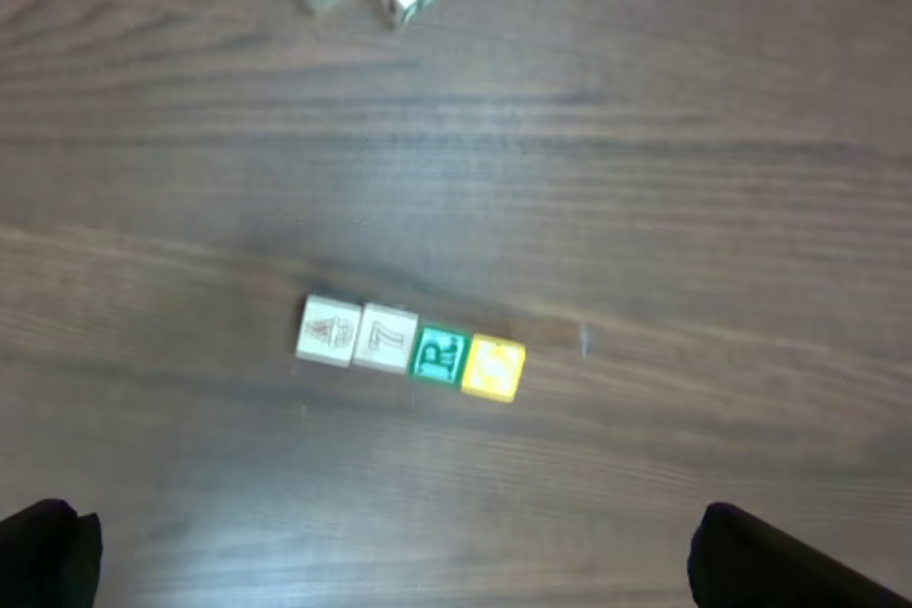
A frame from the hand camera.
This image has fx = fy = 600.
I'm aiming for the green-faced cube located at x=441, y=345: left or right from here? Right.
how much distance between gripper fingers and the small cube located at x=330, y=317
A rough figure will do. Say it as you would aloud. Twenty-two centimetres.
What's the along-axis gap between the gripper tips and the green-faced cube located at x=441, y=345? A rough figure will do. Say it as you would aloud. Twenty-one centimetres.
